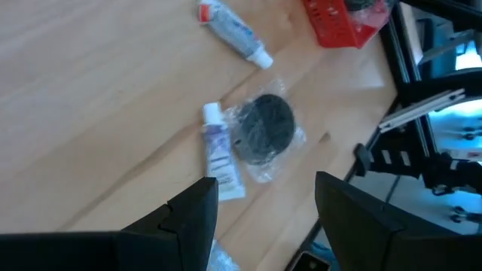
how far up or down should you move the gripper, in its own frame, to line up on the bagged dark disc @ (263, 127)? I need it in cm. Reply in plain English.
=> Shift 3.0 centimetres down.
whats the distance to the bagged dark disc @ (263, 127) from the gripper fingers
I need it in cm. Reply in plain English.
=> 17.8 centimetres away.
